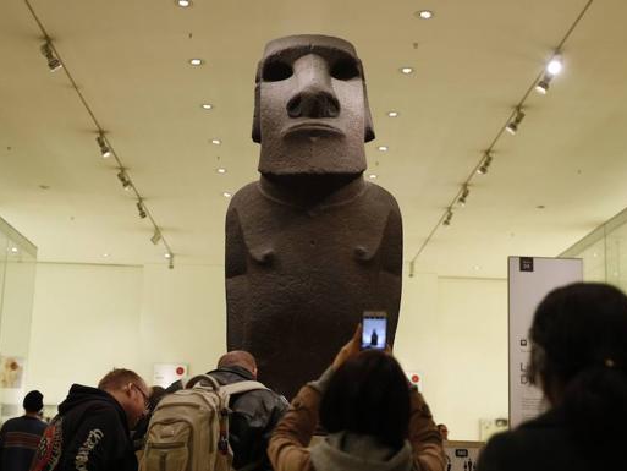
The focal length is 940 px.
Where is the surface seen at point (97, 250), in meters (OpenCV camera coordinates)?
(-4.20, 0.28, 18.43)

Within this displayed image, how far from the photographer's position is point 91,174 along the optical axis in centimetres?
1341

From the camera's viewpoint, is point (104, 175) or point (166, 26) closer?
point (166, 26)

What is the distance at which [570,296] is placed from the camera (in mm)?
1810

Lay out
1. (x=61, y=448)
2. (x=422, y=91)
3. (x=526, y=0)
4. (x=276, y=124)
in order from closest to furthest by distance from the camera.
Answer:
(x=61, y=448) → (x=276, y=124) → (x=526, y=0) → (x=422, y=91)

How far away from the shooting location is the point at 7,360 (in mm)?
12607

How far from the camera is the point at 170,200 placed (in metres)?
14.6

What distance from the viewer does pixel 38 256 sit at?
19.2 m

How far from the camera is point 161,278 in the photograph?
19.0 meters

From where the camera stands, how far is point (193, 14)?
27.7 feet

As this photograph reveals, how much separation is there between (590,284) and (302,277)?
323 centimetres

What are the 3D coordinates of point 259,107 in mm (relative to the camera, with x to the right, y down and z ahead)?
(-298, -711, 5237)

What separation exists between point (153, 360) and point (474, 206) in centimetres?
750

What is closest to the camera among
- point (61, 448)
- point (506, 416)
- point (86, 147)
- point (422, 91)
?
point (61, 448)

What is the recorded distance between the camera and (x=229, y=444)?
3954 mm

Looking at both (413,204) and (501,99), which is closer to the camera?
(501,99)

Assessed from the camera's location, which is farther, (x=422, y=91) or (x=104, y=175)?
(x=104, y=175)

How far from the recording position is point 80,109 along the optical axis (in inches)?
427

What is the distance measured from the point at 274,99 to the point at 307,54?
1.05 ft

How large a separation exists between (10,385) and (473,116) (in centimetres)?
709

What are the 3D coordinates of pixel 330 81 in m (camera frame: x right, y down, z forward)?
(0.09, -0.84, 5.17)

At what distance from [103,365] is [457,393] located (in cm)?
728

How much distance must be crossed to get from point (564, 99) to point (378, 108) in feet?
6.64
